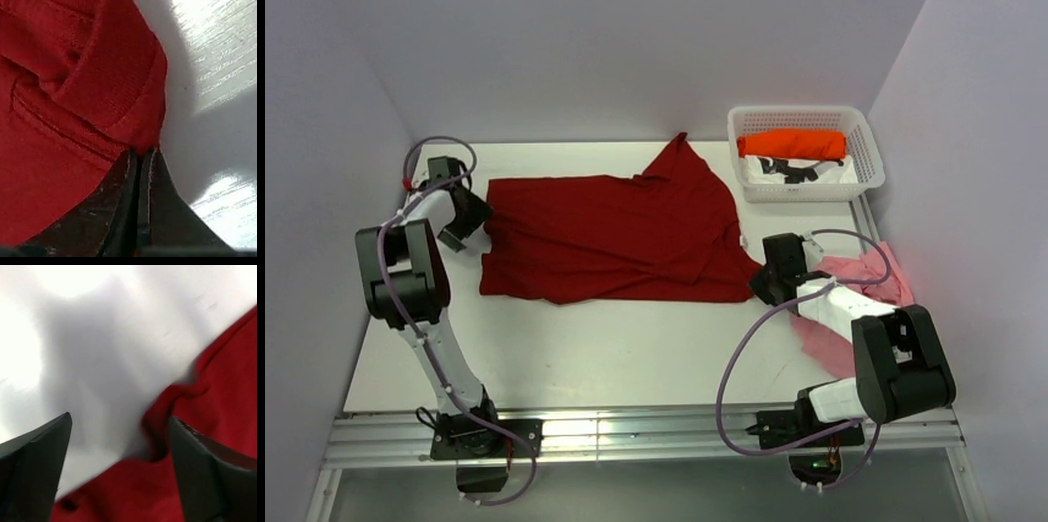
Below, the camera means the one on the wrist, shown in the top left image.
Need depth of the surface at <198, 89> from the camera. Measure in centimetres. 14.2
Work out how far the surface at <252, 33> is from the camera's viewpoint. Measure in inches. 5.1
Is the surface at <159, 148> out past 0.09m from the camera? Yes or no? Yes
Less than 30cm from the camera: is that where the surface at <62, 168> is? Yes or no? Yes
